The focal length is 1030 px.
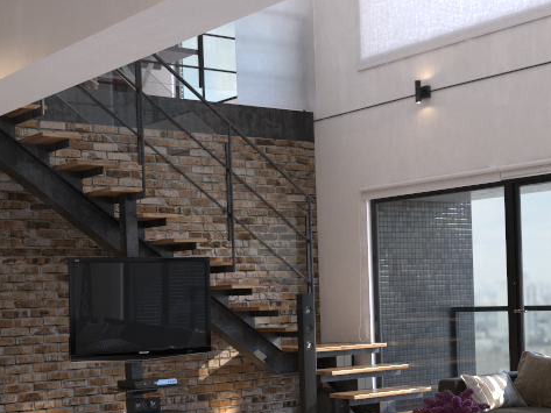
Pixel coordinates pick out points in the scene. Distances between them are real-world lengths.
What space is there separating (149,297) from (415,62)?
3.16 m

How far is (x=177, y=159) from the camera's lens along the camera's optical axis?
7914mm

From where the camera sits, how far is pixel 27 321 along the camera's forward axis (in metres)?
8.05

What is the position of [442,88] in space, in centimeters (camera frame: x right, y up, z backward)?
(138, 97, -875)

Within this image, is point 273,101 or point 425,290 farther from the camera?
point 273,101

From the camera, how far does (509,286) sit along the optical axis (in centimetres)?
818

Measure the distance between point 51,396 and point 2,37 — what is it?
4103 millimetres

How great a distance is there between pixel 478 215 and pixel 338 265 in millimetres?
1692

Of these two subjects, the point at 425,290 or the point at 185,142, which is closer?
the point at 185,142

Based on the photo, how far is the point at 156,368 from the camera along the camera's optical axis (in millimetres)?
8731

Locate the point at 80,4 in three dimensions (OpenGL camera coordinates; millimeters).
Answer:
(-764, 790, -4142)

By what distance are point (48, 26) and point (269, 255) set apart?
4256 mm

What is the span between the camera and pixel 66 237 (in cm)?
834

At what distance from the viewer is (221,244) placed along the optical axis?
9.27 meters

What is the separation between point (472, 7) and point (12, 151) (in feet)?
12.5

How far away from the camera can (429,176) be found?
29.0 feet

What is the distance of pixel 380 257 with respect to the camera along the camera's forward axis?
9.37 meters

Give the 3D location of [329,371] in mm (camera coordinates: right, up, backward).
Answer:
(443, -1362, -8441)

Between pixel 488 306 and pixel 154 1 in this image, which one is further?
pixel 488 306

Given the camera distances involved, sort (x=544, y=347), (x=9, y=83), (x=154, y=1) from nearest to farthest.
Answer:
(x=154, y=1), (x=9, y=83), (x=544, y=347)

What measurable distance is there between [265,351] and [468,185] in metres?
2.22

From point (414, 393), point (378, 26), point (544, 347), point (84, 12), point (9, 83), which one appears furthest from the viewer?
point (378, 26)

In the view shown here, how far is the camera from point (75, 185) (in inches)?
309
